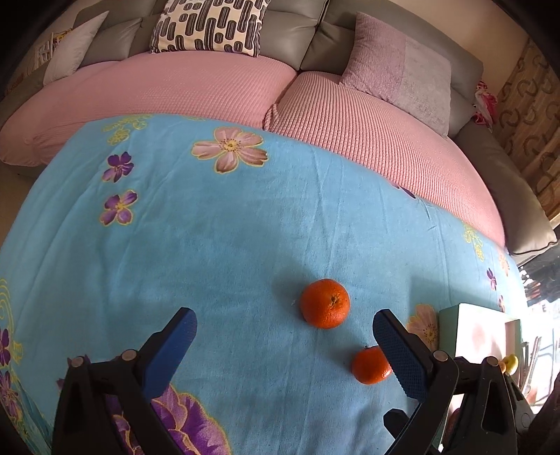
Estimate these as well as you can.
shallower of pixel (x=321, y=164) and the soft turquoise floral cloth at (x=217, y=224) = the soft turquoise floral cloth at (x=217, y=224)
the pink waffle-weave sofa cover at (x=168, y=87) depth from viewpoint = 285 mm
pixel (x=140, y=208) or pixel (x=312, y=194) farther away = pixel (x=312, y=194)
camera-to-pixel (x=233, y=357) distance = 137 mm
farther one between pixel (x=290, y=338) and pixel (x=361, y=271) = pixel (x=361, y=271)
